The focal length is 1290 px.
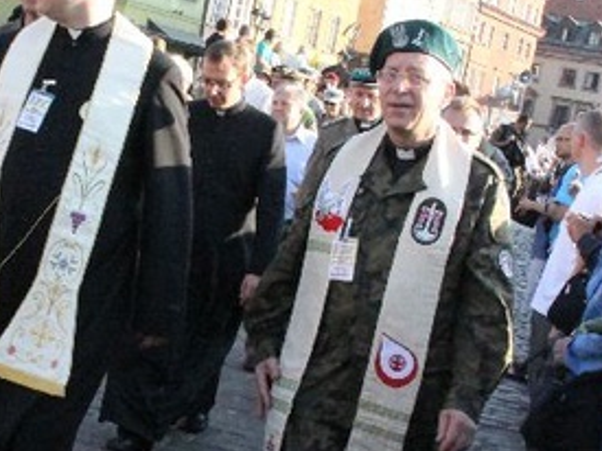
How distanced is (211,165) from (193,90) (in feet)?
5.68

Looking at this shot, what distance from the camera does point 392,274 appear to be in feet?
13.6

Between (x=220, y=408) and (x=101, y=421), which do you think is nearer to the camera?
(x=101, y=421)

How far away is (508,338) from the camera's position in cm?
414

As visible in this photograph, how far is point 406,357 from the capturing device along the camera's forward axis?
13.6 feet

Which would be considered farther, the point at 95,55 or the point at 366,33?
the point at 366,33

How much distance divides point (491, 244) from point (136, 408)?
9.14ft

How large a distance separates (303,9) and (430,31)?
54.0 metres

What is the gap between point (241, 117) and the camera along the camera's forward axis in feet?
22.6

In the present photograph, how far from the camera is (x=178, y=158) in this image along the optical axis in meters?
4.27

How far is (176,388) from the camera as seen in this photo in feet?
22.0

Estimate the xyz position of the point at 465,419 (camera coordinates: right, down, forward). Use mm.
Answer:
(503, 600, 4064)

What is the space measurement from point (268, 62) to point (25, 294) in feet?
45.6

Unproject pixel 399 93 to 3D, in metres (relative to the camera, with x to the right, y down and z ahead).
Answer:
(0.30, -0.42, 4.14)

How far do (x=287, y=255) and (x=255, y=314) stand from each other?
23 cm

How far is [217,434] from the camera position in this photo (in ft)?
24.0

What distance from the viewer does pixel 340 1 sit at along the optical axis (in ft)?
199

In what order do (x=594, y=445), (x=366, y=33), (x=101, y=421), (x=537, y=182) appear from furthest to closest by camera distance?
(x=366, y=33), (x=537, y=182), (x=101, y=421), (x=594, y=445)

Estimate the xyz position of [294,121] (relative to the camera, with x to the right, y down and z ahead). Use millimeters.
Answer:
(-50, -715, 8953)

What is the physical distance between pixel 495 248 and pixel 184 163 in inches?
41.0

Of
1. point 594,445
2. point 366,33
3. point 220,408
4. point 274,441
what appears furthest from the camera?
point 366,33

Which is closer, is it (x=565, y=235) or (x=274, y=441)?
(x=274, y=441)

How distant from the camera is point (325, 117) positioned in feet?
51.9
